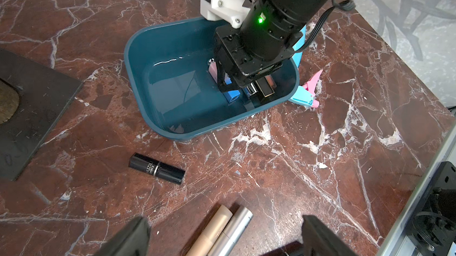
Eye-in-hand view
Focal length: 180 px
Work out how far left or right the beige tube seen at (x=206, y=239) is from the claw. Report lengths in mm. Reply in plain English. Measured sideways from the fingers, the position of the beige tube seen at (x=206, y=239) is 22 millimetres left.
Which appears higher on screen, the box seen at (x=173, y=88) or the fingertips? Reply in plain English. In the 2D image, the box seen at (x=173, y=88) appears higher than the fingertips.
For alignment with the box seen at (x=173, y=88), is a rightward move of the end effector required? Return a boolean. False
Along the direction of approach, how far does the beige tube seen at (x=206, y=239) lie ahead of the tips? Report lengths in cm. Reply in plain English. Only counting the approach direction, the beige tube seen at (x=206, y=239) is forward of the fingertip plane by 8.4 centimetres.
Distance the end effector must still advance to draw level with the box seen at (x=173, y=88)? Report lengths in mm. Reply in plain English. Ignoring sideways offset, the box seen at (x=173, y=88) is ahead of the fingertips along the gripper's pointing direction by 235 millimetres.
